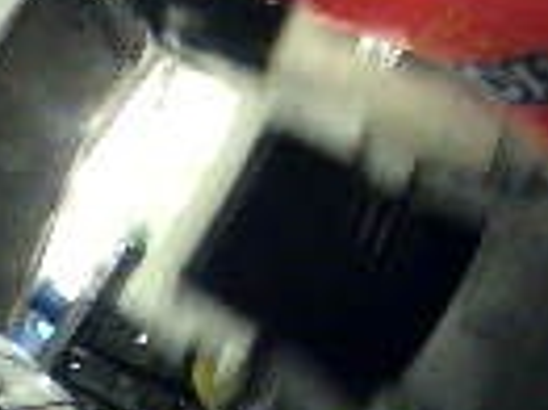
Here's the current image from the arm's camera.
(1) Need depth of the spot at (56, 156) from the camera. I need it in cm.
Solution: About 226.5 centimetres
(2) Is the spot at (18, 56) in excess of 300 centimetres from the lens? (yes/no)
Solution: No
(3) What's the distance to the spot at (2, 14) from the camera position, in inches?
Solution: About 42.9 inches
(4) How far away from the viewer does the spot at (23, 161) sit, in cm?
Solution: About 183.7 centimetres
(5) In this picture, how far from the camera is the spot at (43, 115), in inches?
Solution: About 72.7 inches
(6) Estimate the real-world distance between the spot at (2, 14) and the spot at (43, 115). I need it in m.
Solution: About 0.884 metres
